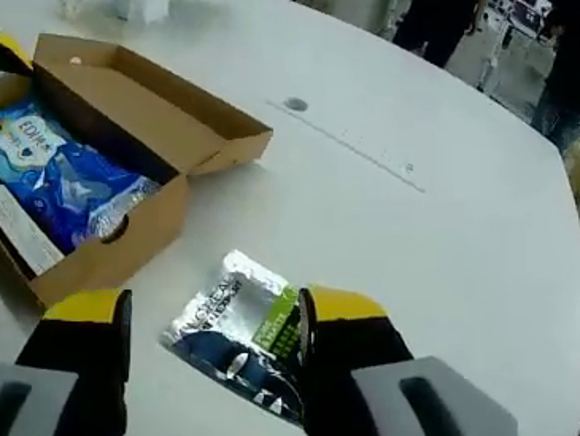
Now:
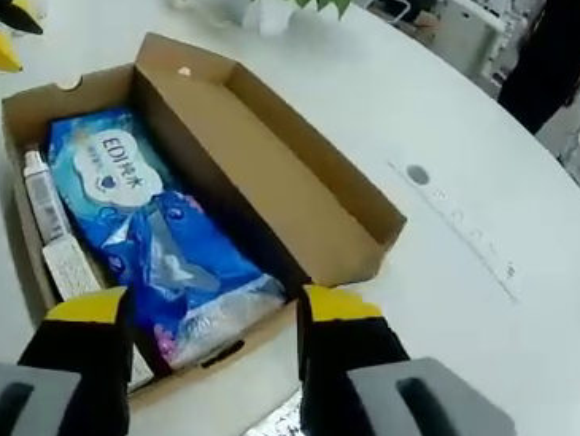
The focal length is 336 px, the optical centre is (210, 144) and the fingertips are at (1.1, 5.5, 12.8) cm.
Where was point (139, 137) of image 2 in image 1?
[47, 117]
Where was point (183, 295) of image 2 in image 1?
[87, 206]
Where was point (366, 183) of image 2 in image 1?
[233, 111]
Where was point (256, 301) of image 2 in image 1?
[139, 196]
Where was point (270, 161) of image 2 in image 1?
[151, 111]
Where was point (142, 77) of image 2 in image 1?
[41, 69]
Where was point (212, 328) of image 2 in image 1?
[110, 222]
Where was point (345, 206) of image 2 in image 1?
[217, 131]
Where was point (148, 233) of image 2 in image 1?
[58, 174]
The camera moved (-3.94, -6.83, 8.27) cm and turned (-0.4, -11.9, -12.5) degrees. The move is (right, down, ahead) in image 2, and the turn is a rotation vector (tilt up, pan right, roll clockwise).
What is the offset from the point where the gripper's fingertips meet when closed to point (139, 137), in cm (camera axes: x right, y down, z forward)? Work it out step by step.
Match in image 1: (47, 117)
Lens distortion: too large to triangulate
Depth: about 36.0 cm
Right of the camera: about -7.8 cm
Down from the camera: about -0.7 cm
From the fingertips = (right, down, depth) - fingertips = (-7.8, -0.7, 36.0) - (1.1, 5.5, 12.8) = (-8.9, -6.2, 23.2) cm
Between the fingers? no
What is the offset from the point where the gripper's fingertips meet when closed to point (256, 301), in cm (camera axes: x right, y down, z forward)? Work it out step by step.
Match in image 1: (139, 196)
Lens distortion: too large to triangulate
Depth: about 20.7 cm
Right of the camera: about 3.1 cm
Down from the camera: about 10.6 cm
From the fingertips = (right, down, depth) - fingertips = (3.1, 10.6, 20.7) - (1.1, 5.5, 12.8) = (2.0, 5.1, 7.9) cm
Between the fingers? no
